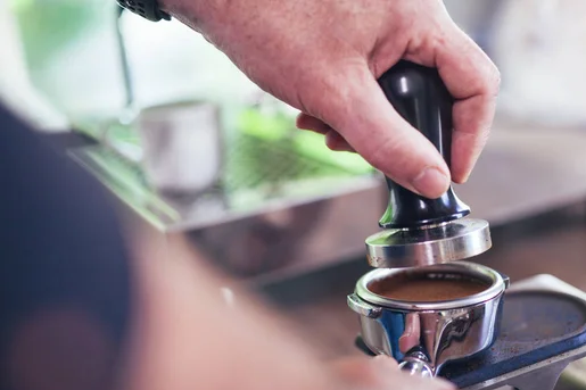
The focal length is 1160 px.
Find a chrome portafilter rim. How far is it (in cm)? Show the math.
Position in the image: (438, 274)
Opposite edges: (355, 290), (506, 281)
Apparent size = √((506 - 355)² + (290 - 281)²) = 151 px
Physical size ≈ 7.2 cm
Distance from the camera = focal length · physical size / apparent size = 1160 · 7.2 / 151 = 55.3 cm
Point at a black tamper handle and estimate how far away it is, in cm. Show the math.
Position in the image: (436, 127)
Opposite edges: (418, 65), (423, 225)
Apparent size = √((423 - 418)² + (225 - 65)²) = 160 px
Physical size ≈ 7.3 cm
Distance from the camera = focal length · physical size / apparent size = 1160 · 7.3 / 160 = 52.9 cm
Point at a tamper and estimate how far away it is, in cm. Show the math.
Position in the image: (411, 209)
Opposite edges: (415, 64), (427, 264)
Apparent size = √((427 - 415)² + (264 - 64)²) = 200 px
Physical size ≈ 9.1 cm
Distance from the camera = focal length · physical size / apparent size = 1160 · 9.1 / 200 = 52.8 cm
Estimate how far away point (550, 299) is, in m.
0.611
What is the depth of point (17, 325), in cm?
36.6
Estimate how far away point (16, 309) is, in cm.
36.4
